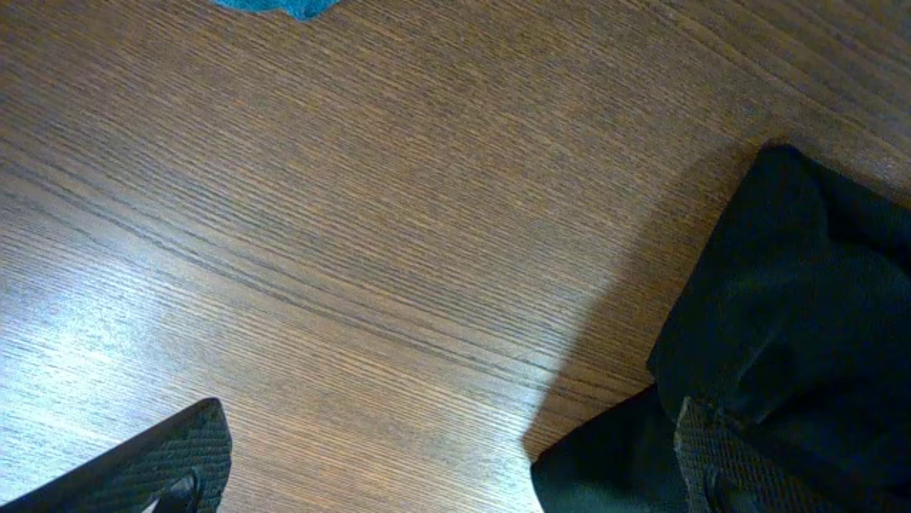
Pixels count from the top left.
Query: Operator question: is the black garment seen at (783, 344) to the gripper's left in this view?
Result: no
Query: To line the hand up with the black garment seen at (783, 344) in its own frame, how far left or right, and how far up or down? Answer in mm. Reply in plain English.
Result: To line the gripper up with the black garment seen at (783, 344) in its own frame, it should move 149 millimetres right and 55 millimetres down.
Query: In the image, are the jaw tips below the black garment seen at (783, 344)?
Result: Yes.
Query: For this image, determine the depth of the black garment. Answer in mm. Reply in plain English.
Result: The black garment appears at a camera distance of 208 millimetres.
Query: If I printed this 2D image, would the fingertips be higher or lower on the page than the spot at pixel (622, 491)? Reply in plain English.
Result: The fingertips are higher in the 2D image.
